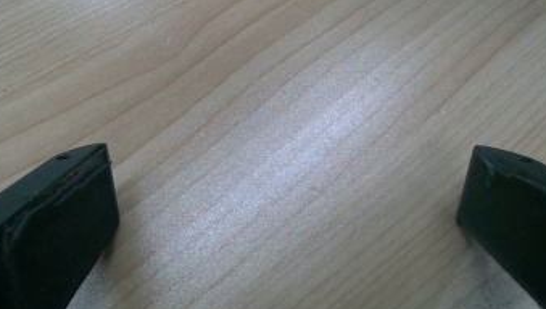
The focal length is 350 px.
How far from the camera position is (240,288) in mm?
90

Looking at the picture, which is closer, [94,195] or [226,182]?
[94,195]

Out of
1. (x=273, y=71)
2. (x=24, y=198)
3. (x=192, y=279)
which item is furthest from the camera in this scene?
(x=273, y=71)

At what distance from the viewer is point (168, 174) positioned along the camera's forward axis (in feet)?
0.33

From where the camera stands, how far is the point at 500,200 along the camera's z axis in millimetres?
71

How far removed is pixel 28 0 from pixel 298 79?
0.338 feet

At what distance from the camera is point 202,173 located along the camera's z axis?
102 millimetres

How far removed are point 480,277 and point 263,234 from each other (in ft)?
0.20

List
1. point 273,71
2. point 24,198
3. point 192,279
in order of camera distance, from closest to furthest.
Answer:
point 24,198
point 192,279
point 273,71

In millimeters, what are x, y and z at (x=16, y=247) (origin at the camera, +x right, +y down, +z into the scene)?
(-40, 14, 53)

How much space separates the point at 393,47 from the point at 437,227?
63 millimetres

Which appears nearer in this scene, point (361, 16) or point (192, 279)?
point (192, 279)

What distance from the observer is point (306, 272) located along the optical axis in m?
0.09

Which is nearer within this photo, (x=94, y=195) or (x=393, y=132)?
(x=94, y=195)

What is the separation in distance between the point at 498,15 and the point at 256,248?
12.3 cm

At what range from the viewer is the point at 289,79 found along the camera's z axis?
0.12m

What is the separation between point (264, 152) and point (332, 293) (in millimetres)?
44

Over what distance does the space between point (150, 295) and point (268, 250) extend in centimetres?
3.3

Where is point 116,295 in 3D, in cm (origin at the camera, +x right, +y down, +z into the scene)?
(-4.0, 3.6, 8.8)

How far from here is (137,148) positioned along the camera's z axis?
10.4cm

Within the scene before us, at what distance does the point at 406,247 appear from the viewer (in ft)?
0.32

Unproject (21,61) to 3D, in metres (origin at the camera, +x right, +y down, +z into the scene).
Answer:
(-0.084, -0.031, 0.115)

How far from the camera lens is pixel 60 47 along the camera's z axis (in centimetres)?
11.8
